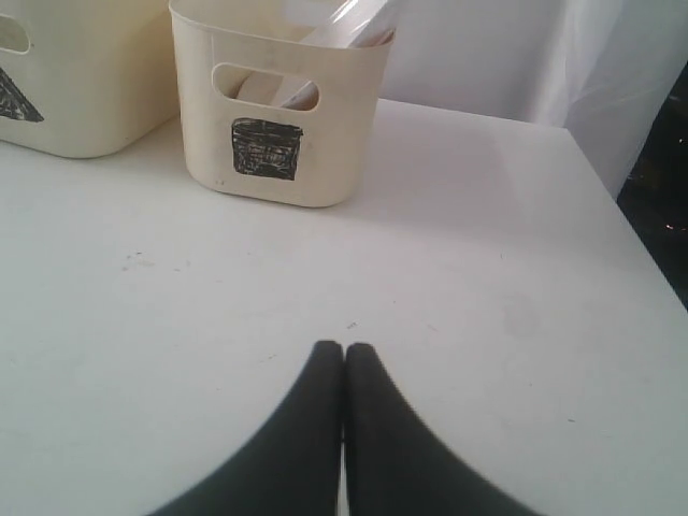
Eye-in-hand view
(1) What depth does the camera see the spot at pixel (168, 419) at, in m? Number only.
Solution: 0.292
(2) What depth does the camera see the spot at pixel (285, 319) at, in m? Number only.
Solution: 0.364
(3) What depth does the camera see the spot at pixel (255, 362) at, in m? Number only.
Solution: 0.331
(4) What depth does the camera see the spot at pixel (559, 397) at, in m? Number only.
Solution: 0.344
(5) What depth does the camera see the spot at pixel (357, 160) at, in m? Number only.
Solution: 0.453
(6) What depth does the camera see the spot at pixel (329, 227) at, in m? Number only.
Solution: 0.459
